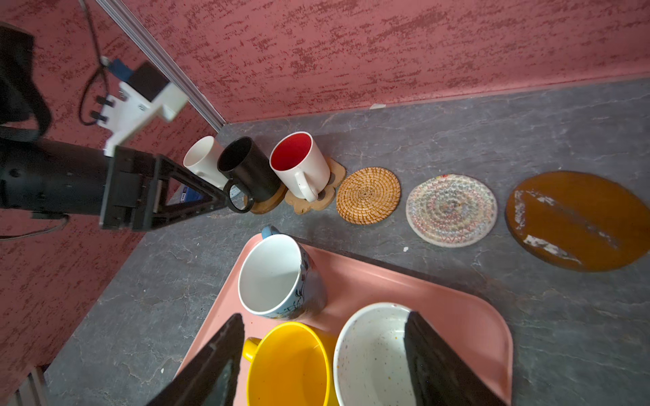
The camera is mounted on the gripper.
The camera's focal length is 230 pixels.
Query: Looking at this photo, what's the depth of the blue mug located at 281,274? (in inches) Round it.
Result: 11in or so.
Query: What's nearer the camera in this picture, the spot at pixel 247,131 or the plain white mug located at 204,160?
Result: The plain white mug located at 204,160 is nearer the lens.
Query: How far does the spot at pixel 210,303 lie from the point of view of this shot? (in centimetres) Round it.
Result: I'd estimate 40cm.
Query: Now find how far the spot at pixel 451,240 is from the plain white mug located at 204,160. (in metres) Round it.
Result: 0.45m or so.
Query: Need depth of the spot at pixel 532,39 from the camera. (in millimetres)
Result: About 329mm.
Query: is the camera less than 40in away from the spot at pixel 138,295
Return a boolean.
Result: true
